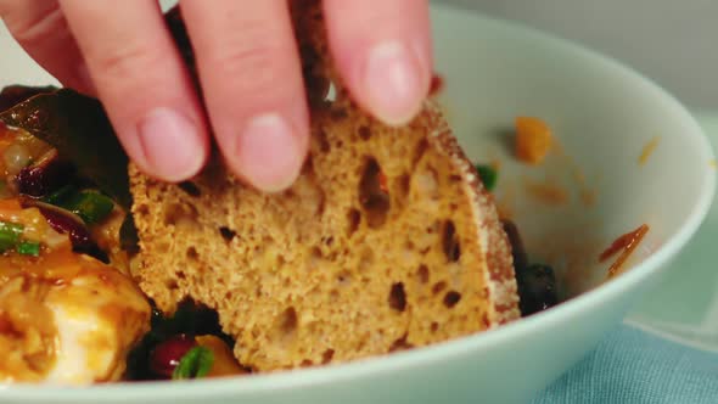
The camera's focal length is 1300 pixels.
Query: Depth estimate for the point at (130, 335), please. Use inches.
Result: 9.5 in.
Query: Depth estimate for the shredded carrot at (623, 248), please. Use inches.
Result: 10.5 in.
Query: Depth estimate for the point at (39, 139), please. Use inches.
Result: 11.0 in.
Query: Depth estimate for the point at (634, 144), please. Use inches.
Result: 11.3 in.
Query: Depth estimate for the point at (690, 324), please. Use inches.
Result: 13.1 in.
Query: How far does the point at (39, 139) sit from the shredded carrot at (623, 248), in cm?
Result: 12.6 cm.
